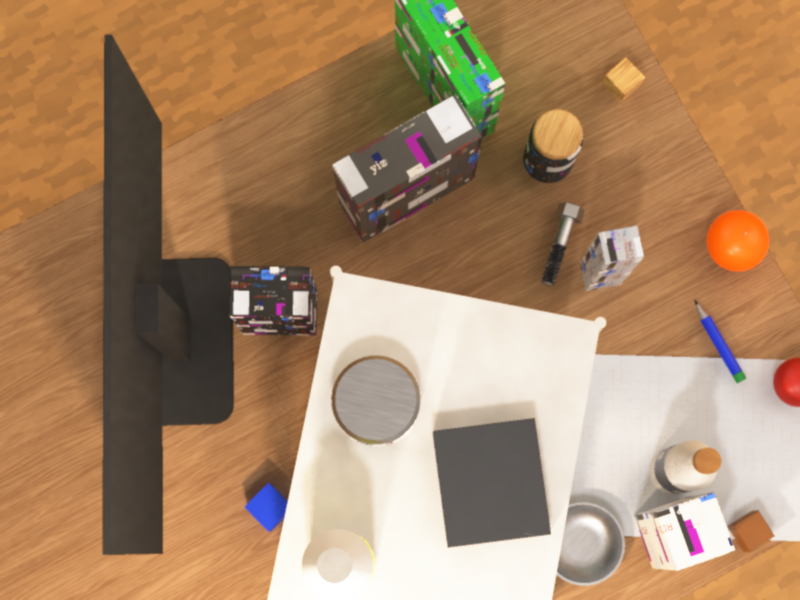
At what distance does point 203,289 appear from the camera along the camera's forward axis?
197.3cm

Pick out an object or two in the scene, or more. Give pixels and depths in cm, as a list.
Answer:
- block (623, 79): 199.1 cm
- bottle (684, 467): 176.8 cm

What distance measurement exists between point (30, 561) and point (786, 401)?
3.250 feet

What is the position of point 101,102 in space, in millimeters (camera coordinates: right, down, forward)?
(-579, -383, 2912)

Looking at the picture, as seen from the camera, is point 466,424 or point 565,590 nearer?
point 466,424

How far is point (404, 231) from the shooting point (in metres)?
1.996

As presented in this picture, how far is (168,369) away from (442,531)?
638 millimetres

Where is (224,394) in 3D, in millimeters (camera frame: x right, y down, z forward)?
(-228, 123, 1950)

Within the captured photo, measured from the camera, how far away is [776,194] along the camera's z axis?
2880 mm

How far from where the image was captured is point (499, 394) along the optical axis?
57.30 inches

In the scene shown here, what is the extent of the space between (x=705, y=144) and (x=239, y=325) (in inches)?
26.37

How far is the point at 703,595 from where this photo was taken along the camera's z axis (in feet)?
9.042

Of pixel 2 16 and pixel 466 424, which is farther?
pixel 2 16

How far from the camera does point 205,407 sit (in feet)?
6.390

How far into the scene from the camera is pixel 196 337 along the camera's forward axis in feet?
6.439

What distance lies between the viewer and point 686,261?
1.989m

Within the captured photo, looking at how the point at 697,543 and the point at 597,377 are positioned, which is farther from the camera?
the point at 597,377

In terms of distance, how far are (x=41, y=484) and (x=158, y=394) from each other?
22.7 cm
